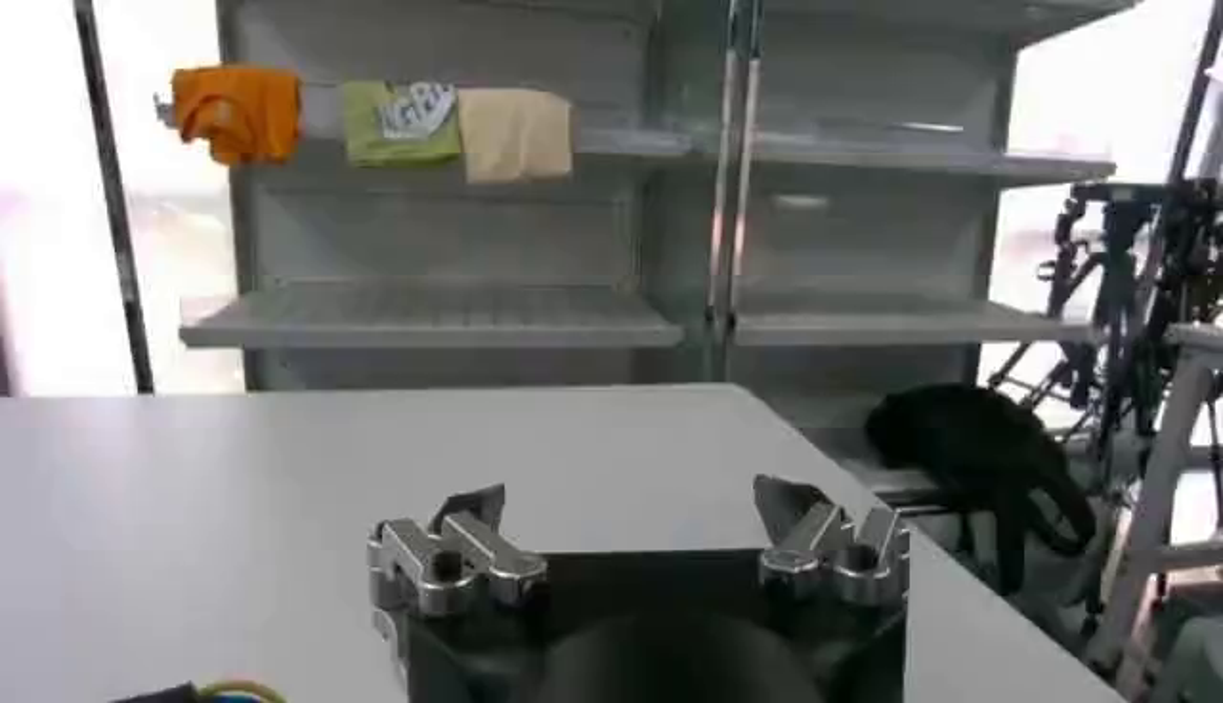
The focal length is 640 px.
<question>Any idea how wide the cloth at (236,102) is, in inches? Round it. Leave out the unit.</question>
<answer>7</answer>
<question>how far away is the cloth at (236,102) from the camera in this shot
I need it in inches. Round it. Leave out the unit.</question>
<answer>40</answer>
